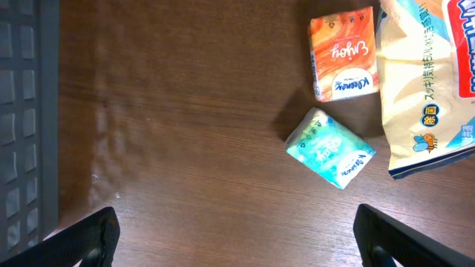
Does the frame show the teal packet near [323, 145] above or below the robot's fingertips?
Above.
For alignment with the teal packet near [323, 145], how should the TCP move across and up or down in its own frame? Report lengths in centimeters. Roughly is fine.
right: 8, then down: 4
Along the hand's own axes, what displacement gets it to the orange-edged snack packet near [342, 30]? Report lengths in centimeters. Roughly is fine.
right: 9, then up: 6, then forward: 16
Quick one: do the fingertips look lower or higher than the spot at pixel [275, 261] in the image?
Higher.
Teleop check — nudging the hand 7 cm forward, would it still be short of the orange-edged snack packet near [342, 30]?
Yes.
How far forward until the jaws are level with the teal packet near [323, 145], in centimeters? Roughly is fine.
14
